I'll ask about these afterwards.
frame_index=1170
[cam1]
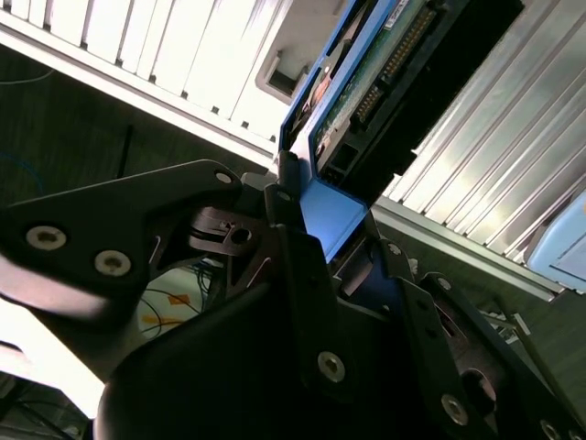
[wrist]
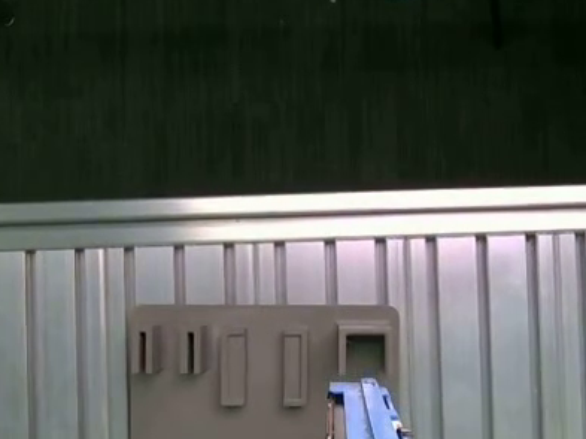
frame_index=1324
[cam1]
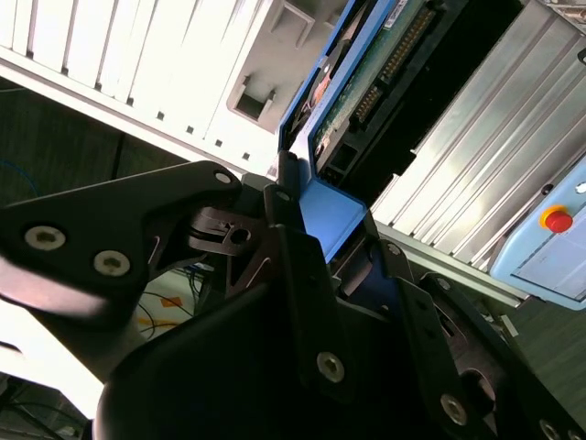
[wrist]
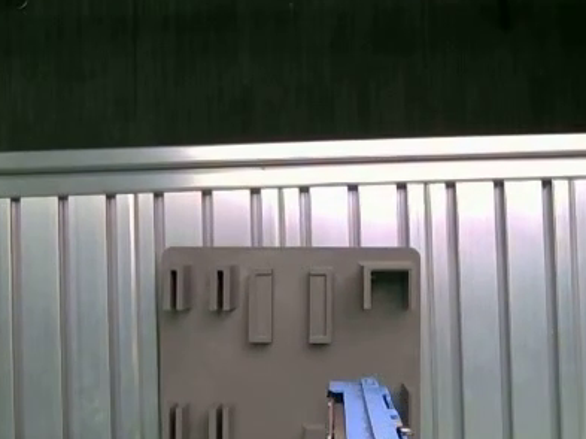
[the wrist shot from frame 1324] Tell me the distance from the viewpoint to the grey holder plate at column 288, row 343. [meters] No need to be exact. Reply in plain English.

It's about 0.46 m away.

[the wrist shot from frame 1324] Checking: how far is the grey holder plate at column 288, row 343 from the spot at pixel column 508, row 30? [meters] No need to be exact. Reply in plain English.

My estimate is 1.11 m.

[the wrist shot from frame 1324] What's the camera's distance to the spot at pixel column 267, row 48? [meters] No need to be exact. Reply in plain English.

1.35 m from the camera.

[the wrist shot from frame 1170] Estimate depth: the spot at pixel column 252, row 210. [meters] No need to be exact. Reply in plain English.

It's 0.47 m away.

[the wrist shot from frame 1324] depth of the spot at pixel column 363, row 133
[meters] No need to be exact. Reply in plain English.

Around 1.31 m.

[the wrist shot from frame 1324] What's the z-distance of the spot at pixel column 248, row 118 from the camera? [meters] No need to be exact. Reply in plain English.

Roughly 1.34 m.

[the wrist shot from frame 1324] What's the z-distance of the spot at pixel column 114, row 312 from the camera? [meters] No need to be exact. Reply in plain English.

It's about 0.49 m away.

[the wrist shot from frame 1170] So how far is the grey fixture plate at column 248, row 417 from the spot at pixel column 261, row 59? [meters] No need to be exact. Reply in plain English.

Looks like 1.02 m.

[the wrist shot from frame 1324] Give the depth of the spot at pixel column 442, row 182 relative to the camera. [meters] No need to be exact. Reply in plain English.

0.48 m or so.

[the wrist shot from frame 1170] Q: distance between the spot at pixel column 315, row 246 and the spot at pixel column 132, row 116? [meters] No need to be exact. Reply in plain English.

About 0.98 m.

